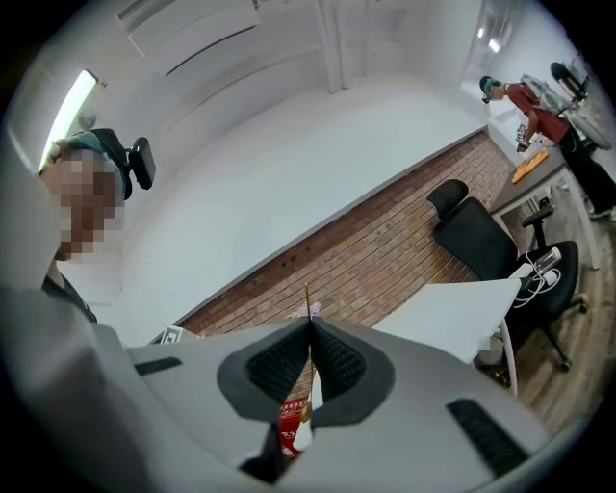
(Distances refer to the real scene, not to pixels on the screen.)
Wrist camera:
* **pixel 372,323 ↔ pixel 434,305 distance:** 38 centimetres.
* **viewer distance to pixel 434,305:** 53 centimetres.
* **nearest pick (pixel 372,323, pixel 229,229):** Pixel 372,323.
* **pixel 335,275 camera depth:** 91 centimetres.
